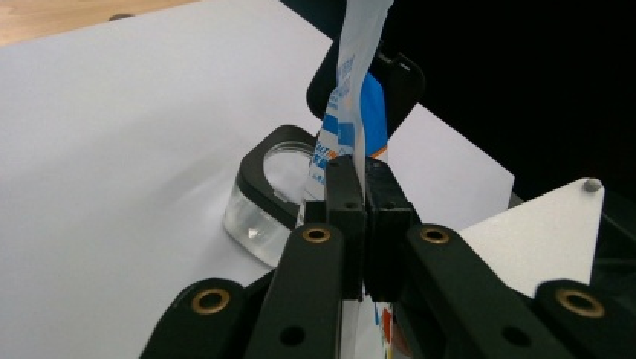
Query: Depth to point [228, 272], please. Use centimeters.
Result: ~25.7 cm
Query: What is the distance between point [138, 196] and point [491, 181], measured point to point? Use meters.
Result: ~0.436 m
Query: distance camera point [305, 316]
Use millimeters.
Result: ~52 mm
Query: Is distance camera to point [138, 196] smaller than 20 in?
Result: yes
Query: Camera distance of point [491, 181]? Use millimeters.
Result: ~464 mm
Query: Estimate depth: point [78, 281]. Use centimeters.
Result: ~21.7 cm
